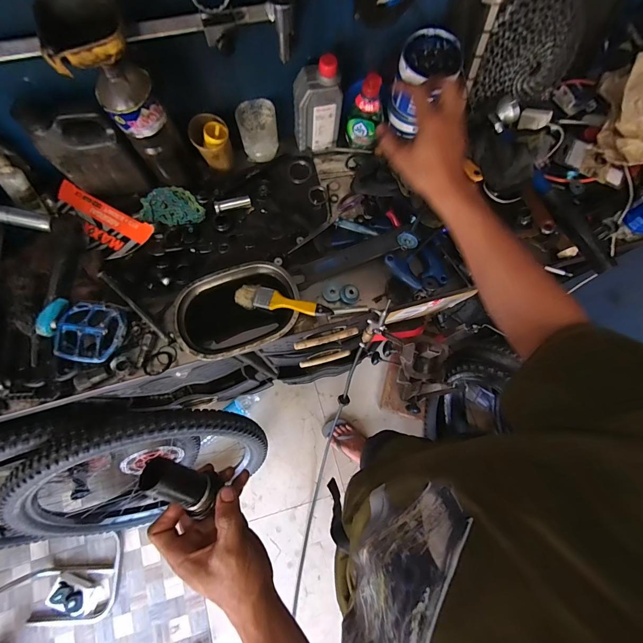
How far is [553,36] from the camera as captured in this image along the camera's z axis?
56.3 cm

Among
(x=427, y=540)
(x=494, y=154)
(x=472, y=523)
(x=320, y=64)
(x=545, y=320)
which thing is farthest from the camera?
(x=494, y=154)

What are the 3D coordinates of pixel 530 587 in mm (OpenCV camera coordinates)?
(105, 133, 167)

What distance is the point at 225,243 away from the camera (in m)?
0.638

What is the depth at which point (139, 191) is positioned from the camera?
636 mm

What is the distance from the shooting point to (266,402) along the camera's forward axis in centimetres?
135.5

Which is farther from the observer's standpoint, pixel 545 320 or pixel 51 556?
pixel 51 556

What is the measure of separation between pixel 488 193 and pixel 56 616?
1.857m

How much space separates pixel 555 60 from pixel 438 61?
0.211 m

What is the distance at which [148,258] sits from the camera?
60.1 cm

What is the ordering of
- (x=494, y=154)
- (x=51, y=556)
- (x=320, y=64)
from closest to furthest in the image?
(x=320, y=64) < (x=494, y=154) < (x=51, y=556)

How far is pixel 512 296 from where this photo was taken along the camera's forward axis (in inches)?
15.39

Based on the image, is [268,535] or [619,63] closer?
[619,63]

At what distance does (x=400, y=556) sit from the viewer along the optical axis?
0.274 meters

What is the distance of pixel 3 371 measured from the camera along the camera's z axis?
1.812 feet

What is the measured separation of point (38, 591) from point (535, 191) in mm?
1899

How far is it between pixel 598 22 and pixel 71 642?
88.44 inches

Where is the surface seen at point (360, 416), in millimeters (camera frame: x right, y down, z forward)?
(163, 391, 1375)

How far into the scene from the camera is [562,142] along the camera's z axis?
632 millimetres

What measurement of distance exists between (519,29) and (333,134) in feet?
1.121

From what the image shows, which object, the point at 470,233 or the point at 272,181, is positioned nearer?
the point at 470,233

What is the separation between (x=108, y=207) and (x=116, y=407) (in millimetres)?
466

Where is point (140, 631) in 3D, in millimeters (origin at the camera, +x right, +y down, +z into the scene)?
(-635, 1086, 1164)
